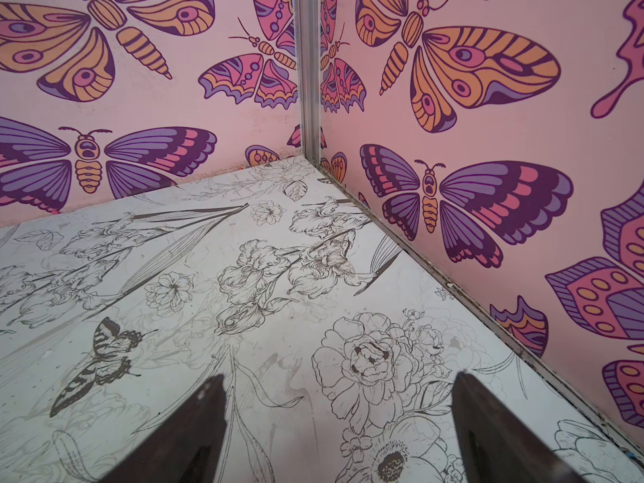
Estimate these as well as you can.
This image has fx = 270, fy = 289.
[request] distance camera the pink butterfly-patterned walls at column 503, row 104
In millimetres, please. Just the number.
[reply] 258
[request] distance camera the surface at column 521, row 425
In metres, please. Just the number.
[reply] 0.068
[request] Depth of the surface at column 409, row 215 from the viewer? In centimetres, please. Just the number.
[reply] 43.0
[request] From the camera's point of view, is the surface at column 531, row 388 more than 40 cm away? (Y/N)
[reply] N
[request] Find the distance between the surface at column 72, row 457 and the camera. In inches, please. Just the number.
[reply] 8.9
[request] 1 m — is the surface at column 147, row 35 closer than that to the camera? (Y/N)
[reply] Y
